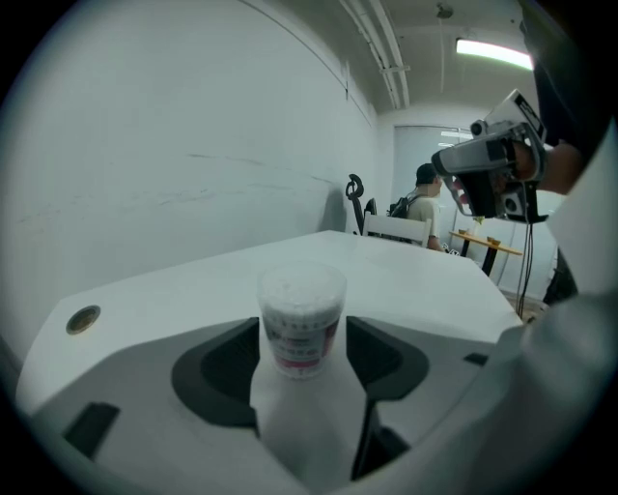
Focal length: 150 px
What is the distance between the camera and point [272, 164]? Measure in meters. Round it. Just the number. 0.67
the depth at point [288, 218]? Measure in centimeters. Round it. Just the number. 84
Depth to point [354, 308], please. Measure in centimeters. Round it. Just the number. 18
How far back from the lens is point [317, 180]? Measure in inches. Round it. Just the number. 39
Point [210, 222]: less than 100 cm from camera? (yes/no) yes
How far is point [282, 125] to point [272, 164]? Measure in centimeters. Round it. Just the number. 25
